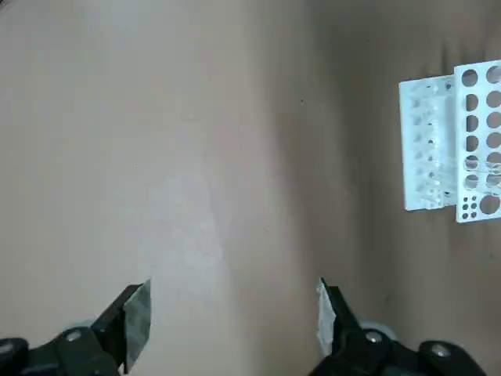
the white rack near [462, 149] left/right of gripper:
Right.
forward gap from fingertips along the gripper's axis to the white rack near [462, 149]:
29.3 cm.
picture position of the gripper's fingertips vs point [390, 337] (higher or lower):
Higher.
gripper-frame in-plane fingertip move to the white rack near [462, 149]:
Right 30.5 cm, up 7.7 cm.
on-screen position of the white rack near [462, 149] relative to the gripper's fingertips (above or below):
Above.
